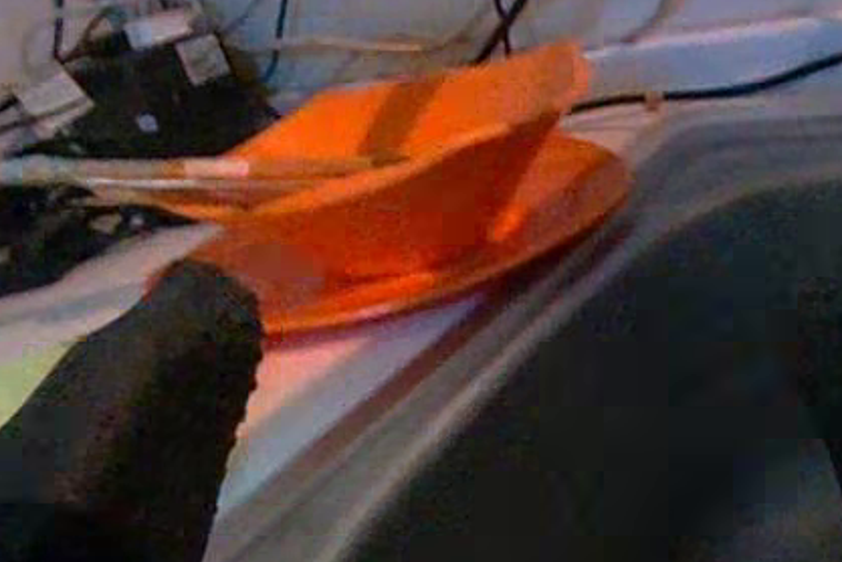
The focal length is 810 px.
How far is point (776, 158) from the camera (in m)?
0.354
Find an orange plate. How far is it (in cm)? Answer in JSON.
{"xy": [576, 182], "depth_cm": 35.1}
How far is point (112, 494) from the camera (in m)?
0.064
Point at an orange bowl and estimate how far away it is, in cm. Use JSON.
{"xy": [459, 152], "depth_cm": 27.6}
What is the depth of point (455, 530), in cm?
24.0
